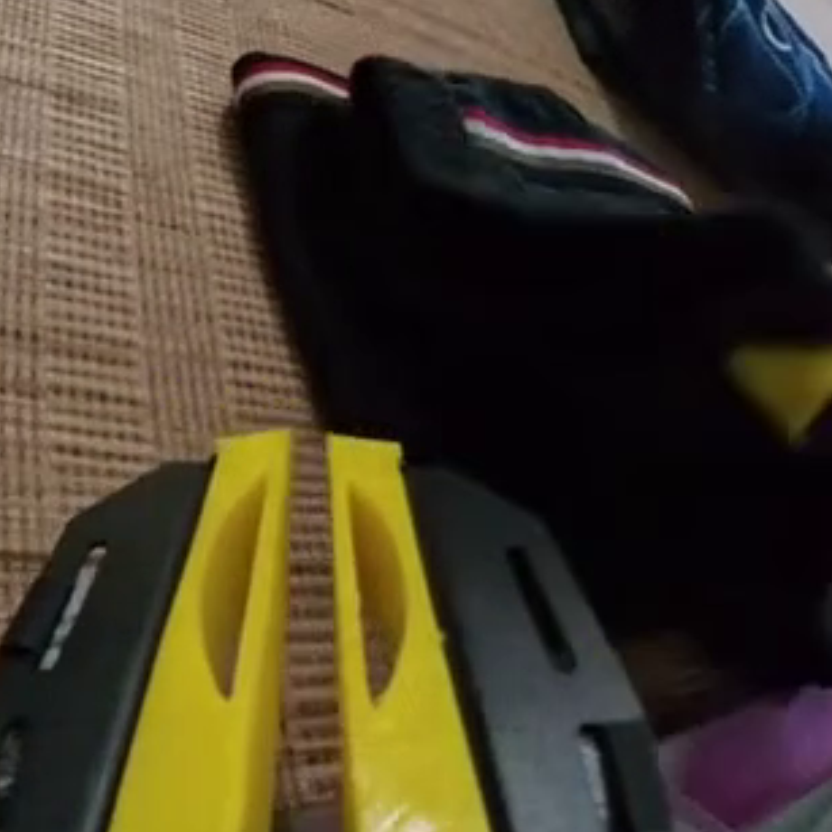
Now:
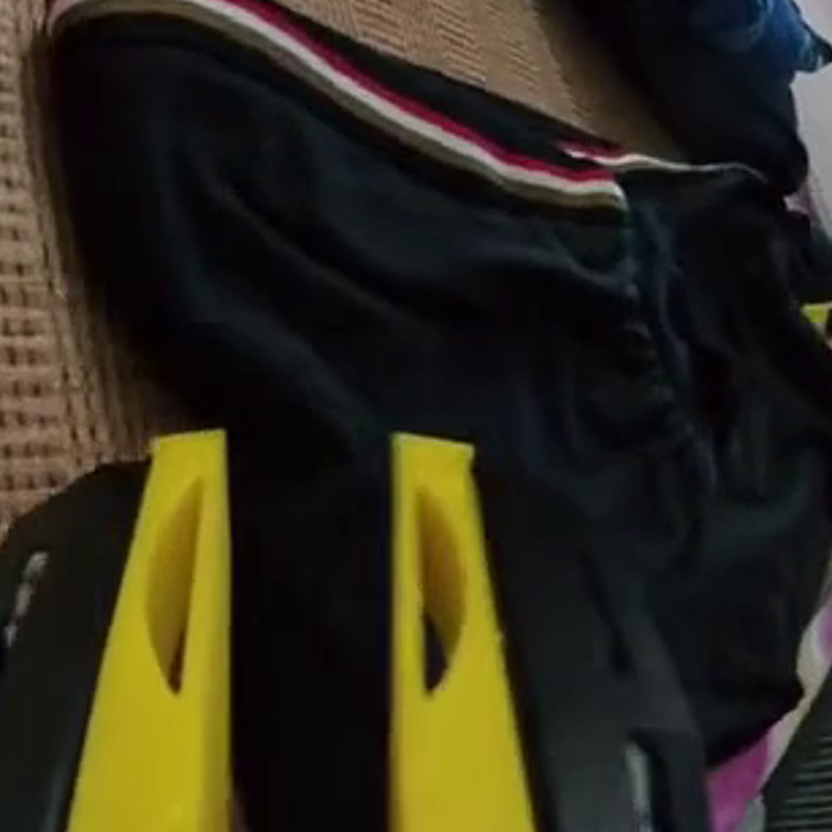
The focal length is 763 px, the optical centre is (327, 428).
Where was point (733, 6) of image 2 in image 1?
[769, 93]
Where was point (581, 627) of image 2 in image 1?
moved
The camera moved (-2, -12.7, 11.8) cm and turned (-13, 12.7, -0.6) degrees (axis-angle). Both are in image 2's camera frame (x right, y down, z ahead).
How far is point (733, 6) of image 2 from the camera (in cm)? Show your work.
Match in image 1: (769, 93)
Lens distortion: too large to triangulate
Depth ~ 48.1 cm
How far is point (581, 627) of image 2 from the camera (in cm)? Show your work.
Match in image 1: it moved, so can't triangulate
Depth ~ 8.6 cm
